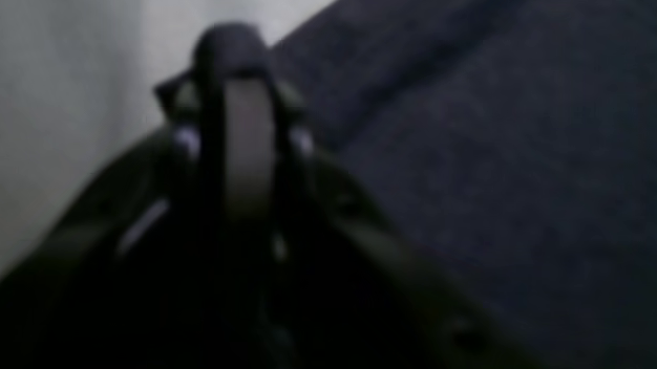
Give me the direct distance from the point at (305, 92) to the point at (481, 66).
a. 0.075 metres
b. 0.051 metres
a
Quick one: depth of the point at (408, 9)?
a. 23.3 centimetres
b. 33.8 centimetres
a
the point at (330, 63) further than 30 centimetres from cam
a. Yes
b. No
b
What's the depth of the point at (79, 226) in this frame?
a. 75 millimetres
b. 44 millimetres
a
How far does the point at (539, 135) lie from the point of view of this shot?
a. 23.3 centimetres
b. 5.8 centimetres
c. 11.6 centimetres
a
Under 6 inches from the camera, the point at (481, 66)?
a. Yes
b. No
b
